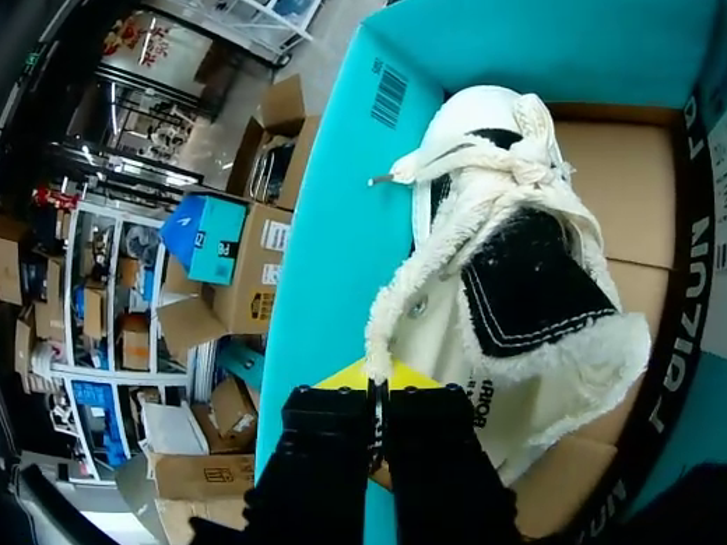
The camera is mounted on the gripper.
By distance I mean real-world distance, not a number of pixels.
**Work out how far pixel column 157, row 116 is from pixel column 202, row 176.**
Looks like 1623 millimeters.

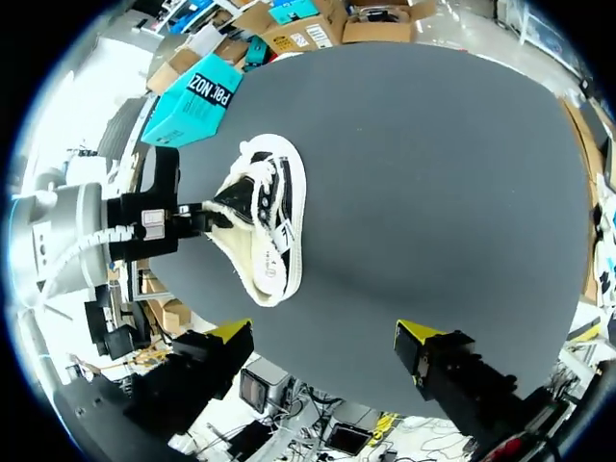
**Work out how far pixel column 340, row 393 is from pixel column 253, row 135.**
Looks like 508 millimeters.

